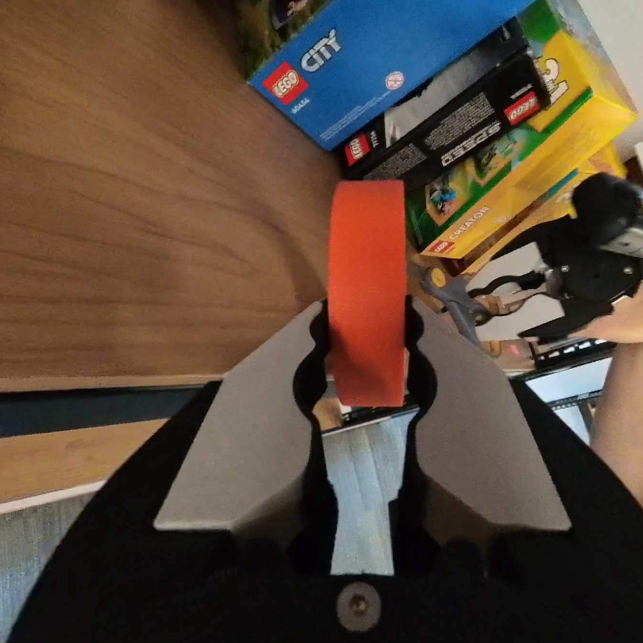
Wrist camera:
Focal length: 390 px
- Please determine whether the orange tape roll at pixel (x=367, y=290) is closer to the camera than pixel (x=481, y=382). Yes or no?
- No.
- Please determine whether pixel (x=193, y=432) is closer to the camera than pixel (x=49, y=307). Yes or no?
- Yes.
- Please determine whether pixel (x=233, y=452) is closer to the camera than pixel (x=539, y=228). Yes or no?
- Yes.
